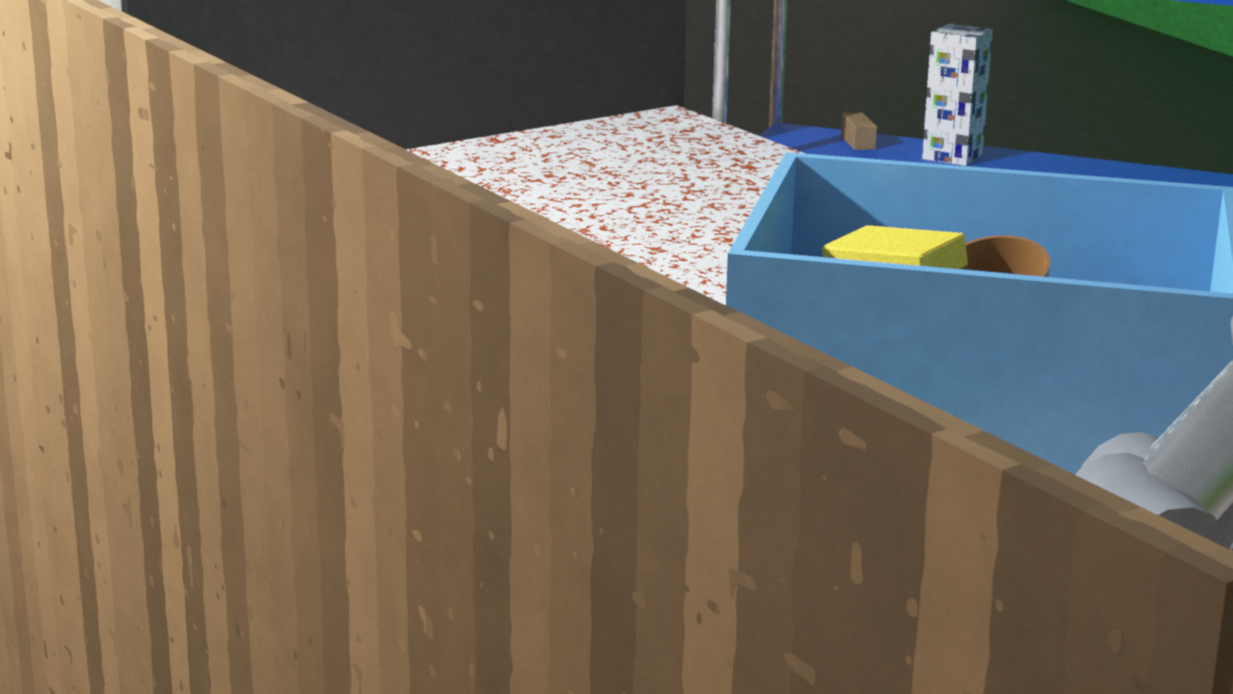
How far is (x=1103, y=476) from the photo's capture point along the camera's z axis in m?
1.219

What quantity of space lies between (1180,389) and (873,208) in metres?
0.398

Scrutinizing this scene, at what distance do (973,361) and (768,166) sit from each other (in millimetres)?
1053

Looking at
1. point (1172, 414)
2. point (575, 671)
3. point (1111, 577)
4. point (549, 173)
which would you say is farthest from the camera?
point (549, 173)

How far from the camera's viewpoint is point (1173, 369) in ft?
5.201

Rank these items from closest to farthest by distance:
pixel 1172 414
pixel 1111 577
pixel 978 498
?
pixel 1111 577, pixel 978 498, pixel 1172 414

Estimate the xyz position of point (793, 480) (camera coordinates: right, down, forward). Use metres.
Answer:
(0.075, 0.057, 0.883)

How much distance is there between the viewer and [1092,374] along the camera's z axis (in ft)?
5.254

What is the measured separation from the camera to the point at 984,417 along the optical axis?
1634 mm

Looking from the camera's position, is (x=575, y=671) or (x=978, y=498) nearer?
(x=978, y=498)

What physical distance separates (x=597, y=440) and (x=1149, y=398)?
722mm

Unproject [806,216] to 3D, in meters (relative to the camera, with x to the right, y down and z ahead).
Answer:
(0.175, -0.121, 1.913)

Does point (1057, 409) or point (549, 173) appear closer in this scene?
point (1057, 409)

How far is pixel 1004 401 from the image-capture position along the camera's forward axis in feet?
5.333

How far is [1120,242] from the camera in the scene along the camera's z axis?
6.084 feet

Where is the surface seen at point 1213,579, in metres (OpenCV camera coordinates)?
(0.200, 0.078, 0.695)

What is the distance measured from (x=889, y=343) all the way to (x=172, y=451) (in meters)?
0.558

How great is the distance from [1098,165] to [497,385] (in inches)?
80.54

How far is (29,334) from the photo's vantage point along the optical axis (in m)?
1.750

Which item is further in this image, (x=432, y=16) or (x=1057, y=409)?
(x=432, y=16)

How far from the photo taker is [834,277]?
5.321 ft

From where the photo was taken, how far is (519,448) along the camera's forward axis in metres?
1.078

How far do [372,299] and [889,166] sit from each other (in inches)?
31.63
